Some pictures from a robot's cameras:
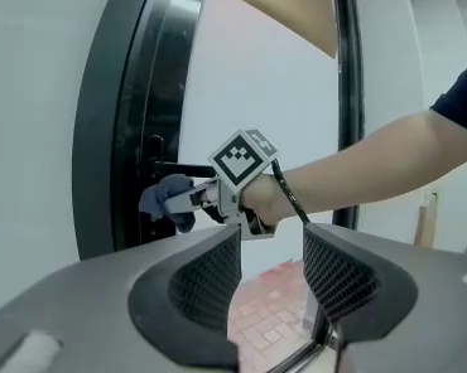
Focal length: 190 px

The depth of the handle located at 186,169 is 35.1 cm.
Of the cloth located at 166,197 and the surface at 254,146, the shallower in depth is the surface at 254,146.
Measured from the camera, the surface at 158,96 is 34.0 cm away.
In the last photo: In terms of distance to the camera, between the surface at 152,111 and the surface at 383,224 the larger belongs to the surface at 383,224.
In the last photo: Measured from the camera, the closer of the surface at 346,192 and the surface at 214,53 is the surface at 346,192.
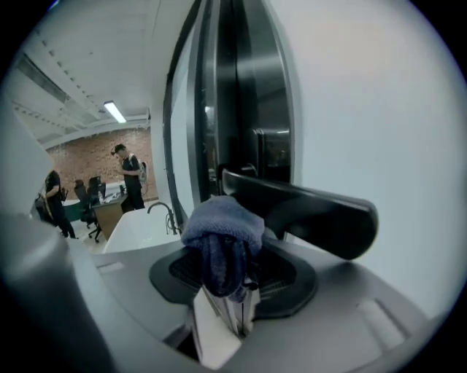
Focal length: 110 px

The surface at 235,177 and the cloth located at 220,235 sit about 5.9 cm from each other.
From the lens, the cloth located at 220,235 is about 7.8 cm away.
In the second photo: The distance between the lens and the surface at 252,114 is 12.0 cm.
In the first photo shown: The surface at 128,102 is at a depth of 29.0 cm.
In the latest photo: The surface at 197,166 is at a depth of 17.0 cm.
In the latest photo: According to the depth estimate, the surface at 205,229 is 7.5 cm from the camera.
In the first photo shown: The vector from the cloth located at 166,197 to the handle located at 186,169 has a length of 6.2 cm.
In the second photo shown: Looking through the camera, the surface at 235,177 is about 11.3 cm away.
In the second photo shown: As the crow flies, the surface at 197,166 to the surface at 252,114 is 11.1 cm.
